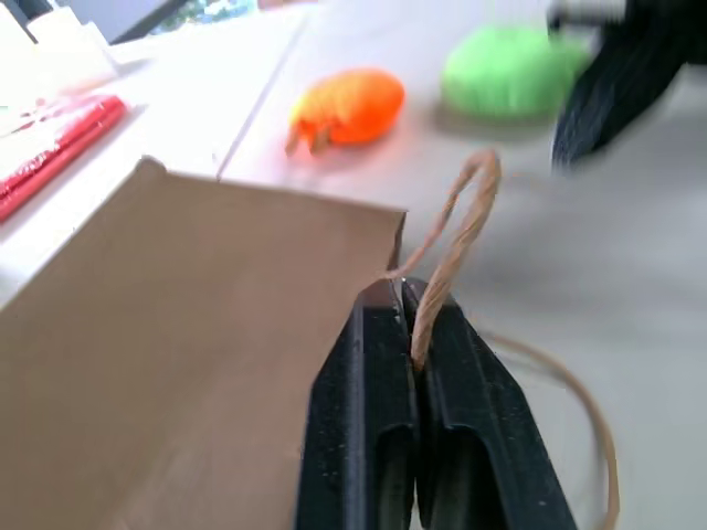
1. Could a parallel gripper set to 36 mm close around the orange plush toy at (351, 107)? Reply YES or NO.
NO
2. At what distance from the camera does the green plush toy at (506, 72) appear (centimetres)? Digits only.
28.3
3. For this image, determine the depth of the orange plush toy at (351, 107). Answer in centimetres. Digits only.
29.8
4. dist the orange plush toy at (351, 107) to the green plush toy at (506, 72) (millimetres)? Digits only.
103
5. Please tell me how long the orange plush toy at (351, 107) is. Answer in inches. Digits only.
3.3
